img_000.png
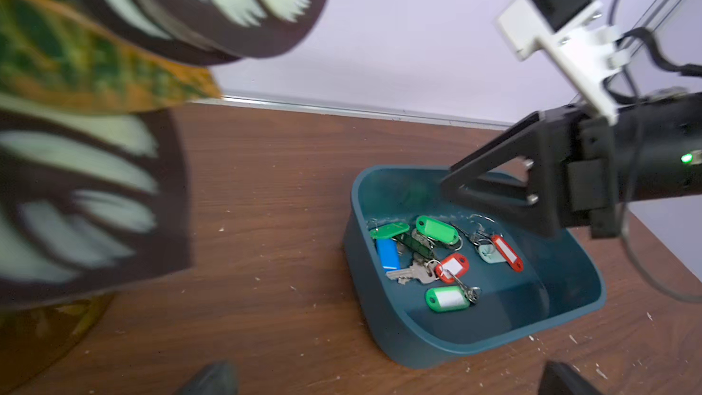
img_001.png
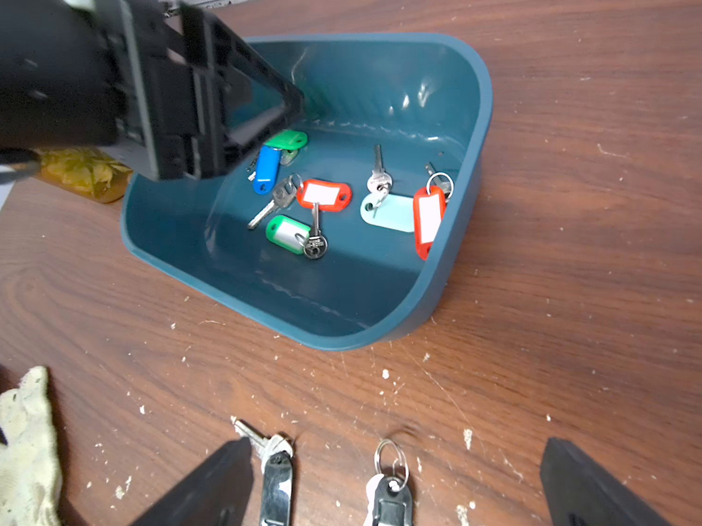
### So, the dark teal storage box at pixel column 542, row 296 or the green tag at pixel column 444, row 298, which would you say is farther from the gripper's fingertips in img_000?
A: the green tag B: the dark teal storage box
B

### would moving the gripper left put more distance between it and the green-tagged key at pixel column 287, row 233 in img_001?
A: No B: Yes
A

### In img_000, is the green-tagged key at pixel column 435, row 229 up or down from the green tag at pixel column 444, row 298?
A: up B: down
A

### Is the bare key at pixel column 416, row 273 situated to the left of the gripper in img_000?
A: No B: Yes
A

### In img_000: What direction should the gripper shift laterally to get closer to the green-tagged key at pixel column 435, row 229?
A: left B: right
B

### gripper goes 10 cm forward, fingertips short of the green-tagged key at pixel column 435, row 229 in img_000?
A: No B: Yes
B

